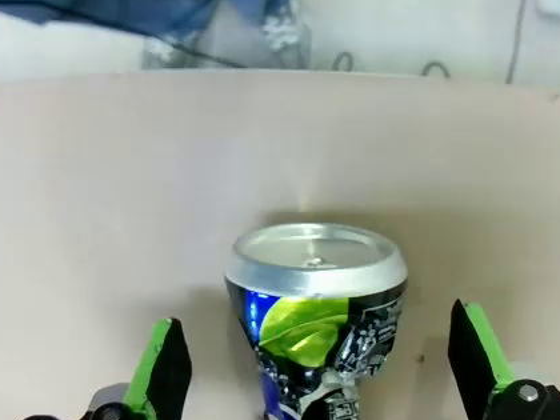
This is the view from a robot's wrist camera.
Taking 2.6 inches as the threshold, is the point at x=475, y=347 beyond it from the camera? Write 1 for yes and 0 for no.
1

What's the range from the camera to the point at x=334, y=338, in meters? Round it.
Looks like 0.11 meters.

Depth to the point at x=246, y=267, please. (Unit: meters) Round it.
About 0.12 meters from the camera.

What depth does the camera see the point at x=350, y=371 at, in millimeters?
Approximately 110 millimeters.

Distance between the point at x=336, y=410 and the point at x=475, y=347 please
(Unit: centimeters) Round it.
They're about 4 centimeters apart.

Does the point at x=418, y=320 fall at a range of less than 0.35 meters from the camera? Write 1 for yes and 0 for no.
1

